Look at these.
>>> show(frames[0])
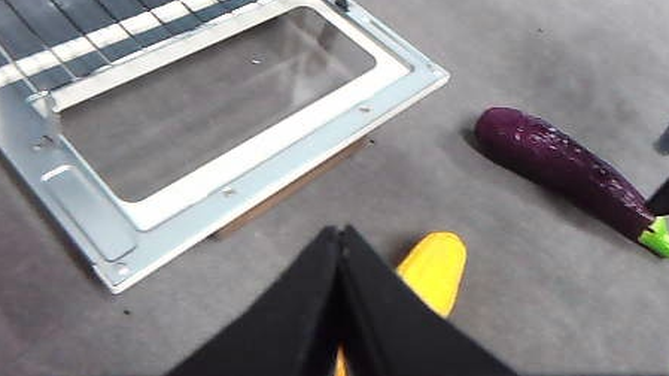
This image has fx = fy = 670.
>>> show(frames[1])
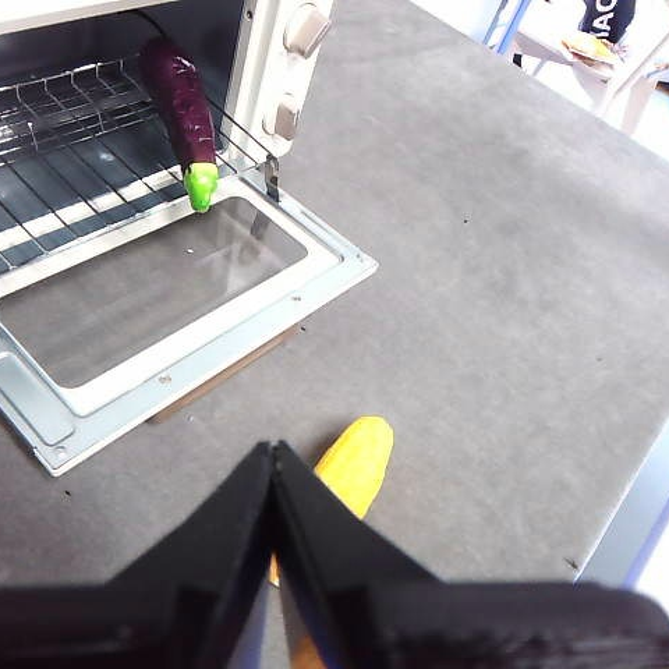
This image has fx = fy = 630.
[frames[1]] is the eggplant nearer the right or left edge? left
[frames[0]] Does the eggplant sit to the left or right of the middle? right
